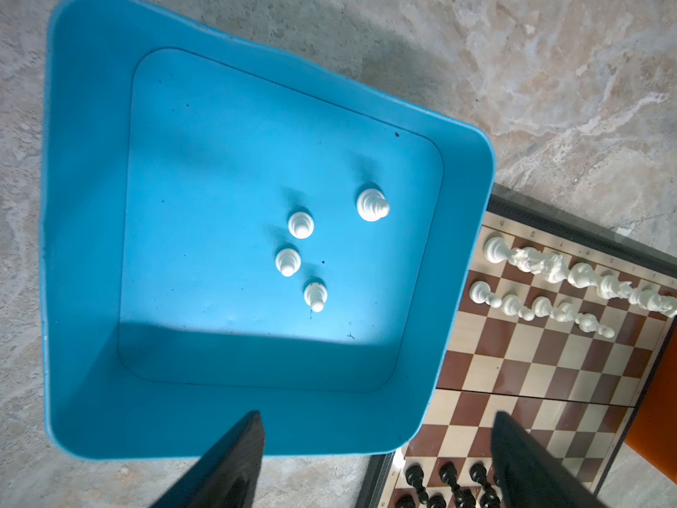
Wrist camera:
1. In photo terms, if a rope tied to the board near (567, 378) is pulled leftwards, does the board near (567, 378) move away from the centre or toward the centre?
Toward the centre
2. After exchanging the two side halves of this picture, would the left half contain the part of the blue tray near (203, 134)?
No
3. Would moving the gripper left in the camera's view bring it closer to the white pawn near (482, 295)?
No
